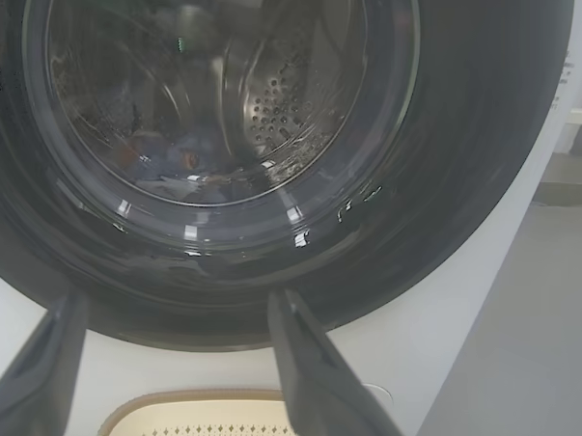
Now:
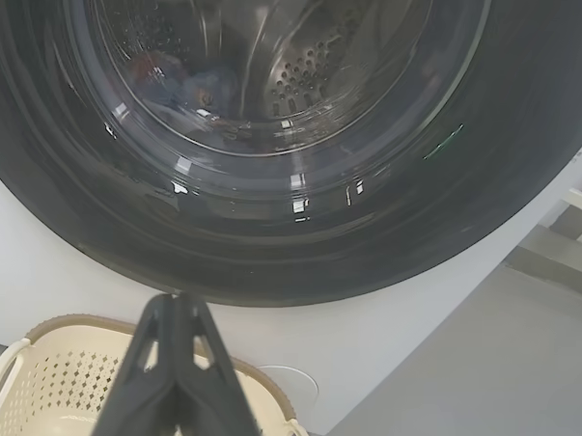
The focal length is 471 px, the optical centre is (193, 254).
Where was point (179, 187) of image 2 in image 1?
[192, 253]
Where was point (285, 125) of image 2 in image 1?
[267, 166]
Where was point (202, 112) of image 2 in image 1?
[192, 177]
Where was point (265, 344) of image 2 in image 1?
hidden
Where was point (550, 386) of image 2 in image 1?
out of view
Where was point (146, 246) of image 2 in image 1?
[181, 312]
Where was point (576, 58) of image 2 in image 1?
[520, 9]
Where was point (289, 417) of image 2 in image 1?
hidden
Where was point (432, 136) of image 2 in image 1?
[413, 124]
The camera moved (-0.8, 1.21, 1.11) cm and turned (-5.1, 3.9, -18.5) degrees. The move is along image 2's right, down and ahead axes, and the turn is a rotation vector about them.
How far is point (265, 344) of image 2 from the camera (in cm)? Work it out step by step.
Same point in image 1: hidden, so can't triangulate
Depth by eye: about 54.1 cm
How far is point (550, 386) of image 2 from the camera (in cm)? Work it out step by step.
Same point in image 1: out of view, so can't triangulate
Depth by eye: about 99.5 cm
